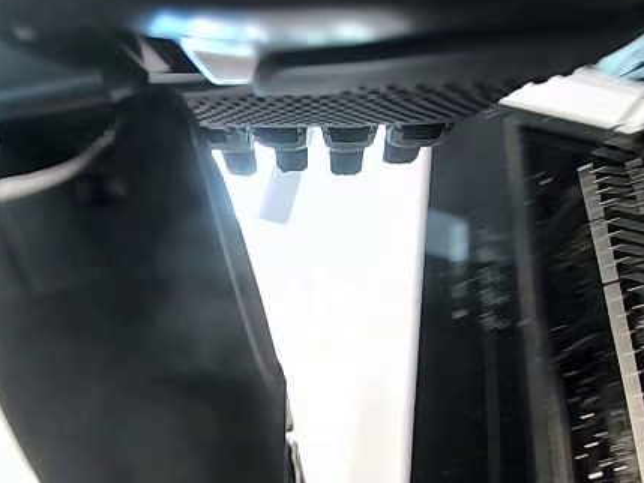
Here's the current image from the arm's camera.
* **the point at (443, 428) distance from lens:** 33.3 centimeters.
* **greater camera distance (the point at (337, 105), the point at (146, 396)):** The point at (337, 105).
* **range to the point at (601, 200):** 53.0 centimeters.
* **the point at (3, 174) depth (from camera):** 4.7 centimeters.
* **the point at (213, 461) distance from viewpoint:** 6.2 centimeters.
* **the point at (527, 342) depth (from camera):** 39.6 centimeters.
